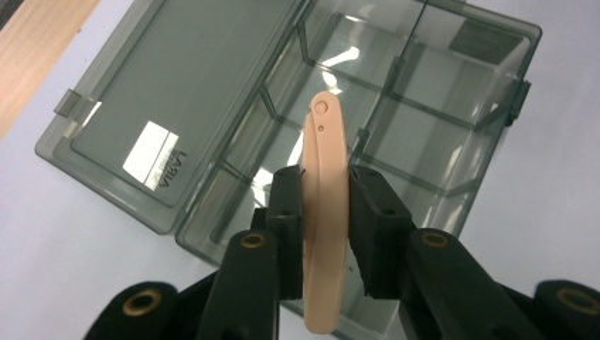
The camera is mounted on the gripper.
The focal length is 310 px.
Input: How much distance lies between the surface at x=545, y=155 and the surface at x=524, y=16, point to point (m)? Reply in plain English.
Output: The distance is about 0.102 meters.
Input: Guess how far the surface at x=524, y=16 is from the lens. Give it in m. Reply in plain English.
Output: 0.217 meters or so.
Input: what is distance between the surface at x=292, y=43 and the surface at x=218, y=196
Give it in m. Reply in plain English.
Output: Just about 0.110 meters.
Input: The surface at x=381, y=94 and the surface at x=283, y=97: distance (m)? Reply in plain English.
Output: The distance is about 0.067 meters.
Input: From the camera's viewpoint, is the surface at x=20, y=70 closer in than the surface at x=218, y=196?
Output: nope
